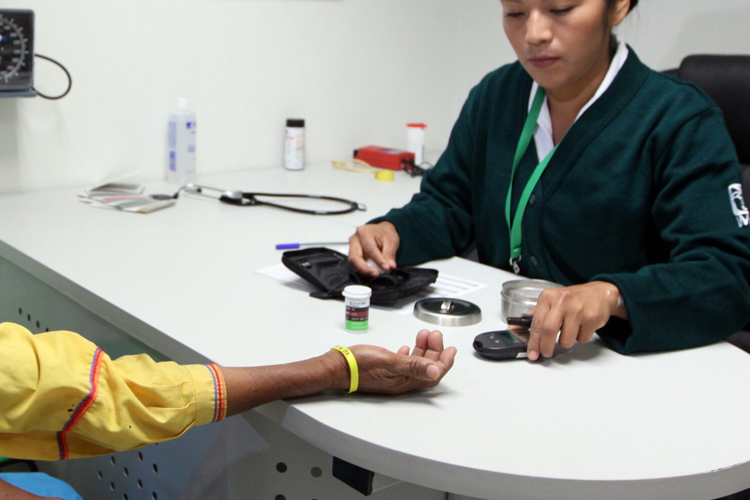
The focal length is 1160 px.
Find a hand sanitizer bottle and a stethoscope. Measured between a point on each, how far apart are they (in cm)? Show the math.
Hand sanitizer bottle: at (180, 144), depth ≈ 244.3 cm
Stethoscope: at (259, 199), depth ≈ 229.0 cm
Gap across the image ≈ 20.0 cm
Depth gap = 244.3 − 229.0 = 15.3 cm
Total distance = √(gap across the image² + depth gap²) = √(20.0² + 15.3²) = 25.2 cm
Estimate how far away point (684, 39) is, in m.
2.455
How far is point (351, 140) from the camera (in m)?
2.811
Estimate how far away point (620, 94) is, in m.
1.692
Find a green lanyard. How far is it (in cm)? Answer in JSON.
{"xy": [530, 182], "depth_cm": 176.6}
